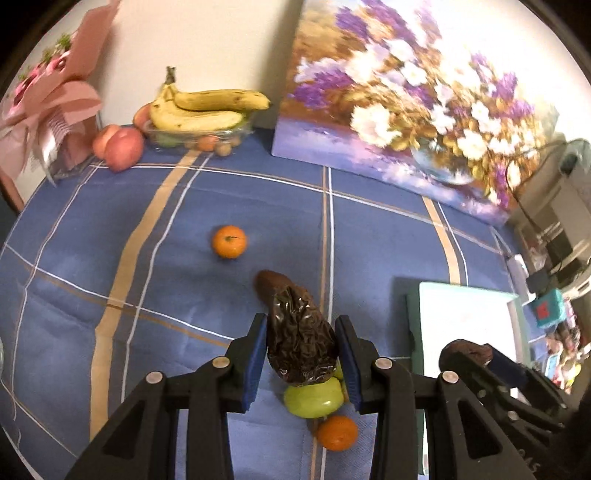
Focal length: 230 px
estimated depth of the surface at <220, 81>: 295 mm
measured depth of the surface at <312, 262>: 253 mm
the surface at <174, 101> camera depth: 272 mm
